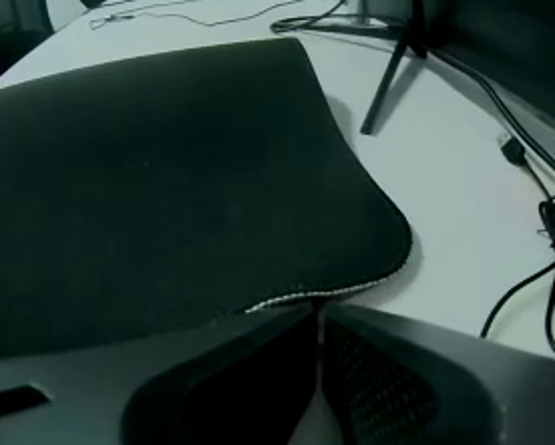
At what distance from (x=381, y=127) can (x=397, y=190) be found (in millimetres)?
70

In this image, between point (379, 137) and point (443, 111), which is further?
point (443, 111)

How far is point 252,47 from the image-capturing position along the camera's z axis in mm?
214

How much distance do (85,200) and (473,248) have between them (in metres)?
0.21

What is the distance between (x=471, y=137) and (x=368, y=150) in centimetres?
9.2

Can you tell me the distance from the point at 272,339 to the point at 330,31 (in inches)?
16.59

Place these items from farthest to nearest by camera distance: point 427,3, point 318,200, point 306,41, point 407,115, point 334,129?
point 306,41 > point 427,3 > point 407,115 > point 334,129 > point 318,200

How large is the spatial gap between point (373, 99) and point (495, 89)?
0.15 metres

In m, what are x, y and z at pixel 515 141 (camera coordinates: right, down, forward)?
(0.176, -0.054, 0.178)

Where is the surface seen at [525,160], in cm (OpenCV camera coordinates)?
(18.1, -3.9, 17.5)

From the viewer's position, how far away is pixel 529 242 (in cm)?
13.7

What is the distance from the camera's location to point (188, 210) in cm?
16.0

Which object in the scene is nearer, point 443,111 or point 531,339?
point 531,339

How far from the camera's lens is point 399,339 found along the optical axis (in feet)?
0.27

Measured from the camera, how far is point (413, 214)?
15.9cm

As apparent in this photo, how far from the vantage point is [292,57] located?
0.21m

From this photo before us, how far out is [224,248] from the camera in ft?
0.49

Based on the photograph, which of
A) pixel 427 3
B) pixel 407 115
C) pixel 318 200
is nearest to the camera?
pixel 318 200

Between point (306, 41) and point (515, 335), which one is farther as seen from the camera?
point (306, 41)

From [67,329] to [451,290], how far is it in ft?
0.56

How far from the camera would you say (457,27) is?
258 mm

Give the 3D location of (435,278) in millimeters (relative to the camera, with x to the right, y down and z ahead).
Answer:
(73, 29, 132)

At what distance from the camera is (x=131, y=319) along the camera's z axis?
0.475 ft
